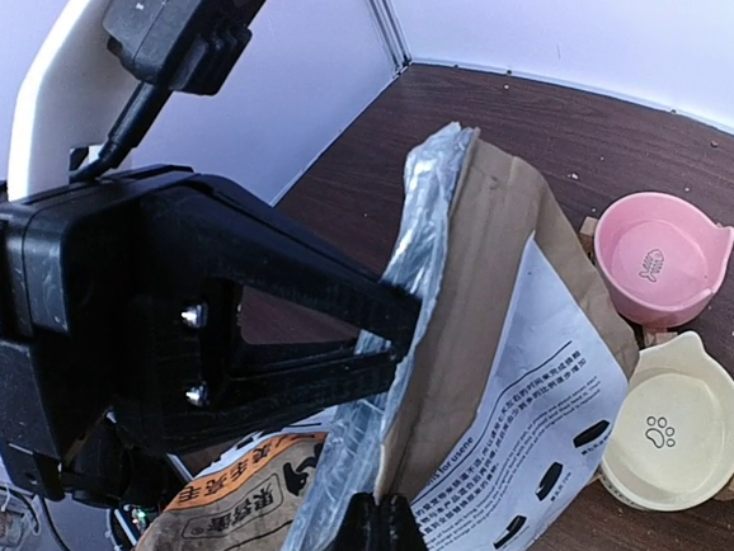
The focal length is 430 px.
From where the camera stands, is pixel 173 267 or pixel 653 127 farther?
pixel 653 127

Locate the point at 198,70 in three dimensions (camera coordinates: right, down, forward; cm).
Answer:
(-3.7, -4.5, 8.2)

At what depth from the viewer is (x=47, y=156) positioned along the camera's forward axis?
7.5 cm

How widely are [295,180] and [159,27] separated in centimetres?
57.6

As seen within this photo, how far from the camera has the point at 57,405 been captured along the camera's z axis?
69 mm

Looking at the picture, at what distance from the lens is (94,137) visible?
85 mm

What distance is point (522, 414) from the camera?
5.41 inches

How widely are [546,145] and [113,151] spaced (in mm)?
520

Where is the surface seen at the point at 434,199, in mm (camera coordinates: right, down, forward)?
(17, -18, 103)

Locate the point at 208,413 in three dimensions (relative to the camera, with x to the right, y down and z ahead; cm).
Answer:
(-3.8, 3.3, 9.6)

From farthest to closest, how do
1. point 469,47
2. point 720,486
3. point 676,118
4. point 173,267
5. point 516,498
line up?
point 469,47 → point 676,118 → point 720,486 → point 516,498 → point 173,267

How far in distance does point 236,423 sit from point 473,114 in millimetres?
577

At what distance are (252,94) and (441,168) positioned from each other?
56.2cm

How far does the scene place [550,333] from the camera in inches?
5.23

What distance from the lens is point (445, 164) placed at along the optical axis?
0.103 metres

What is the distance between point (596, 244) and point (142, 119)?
1.184 feet

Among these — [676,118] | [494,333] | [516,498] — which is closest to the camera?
[494,333]

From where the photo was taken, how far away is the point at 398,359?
0.349ft

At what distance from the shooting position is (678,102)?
455mm

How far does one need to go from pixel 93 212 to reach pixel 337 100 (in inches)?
27.16

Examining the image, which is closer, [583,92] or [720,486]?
[720,486]

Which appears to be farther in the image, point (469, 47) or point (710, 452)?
point (469, 47)

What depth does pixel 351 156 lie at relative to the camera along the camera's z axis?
2.024 feet
